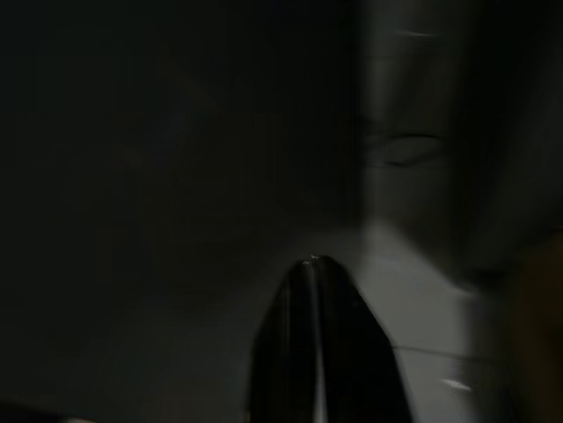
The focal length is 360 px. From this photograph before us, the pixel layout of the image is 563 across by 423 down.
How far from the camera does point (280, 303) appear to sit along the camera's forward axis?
0.260 ft

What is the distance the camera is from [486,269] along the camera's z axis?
0.823 metres

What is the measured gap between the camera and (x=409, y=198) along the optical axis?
2.149 feet

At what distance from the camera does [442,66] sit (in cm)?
81.2

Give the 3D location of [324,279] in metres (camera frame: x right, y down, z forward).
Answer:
(0.010, 0.017, 0.085)

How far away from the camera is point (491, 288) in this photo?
2.717 ft

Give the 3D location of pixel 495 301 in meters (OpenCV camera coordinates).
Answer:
(0.494, 0.218, 0.819)

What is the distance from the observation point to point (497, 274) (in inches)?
32.63

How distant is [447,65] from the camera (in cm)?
81.0

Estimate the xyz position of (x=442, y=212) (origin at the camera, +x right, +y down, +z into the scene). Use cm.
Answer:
(39.4, 1.3, 86.9)

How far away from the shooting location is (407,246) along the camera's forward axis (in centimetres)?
88.6

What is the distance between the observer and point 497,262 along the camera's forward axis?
805mm
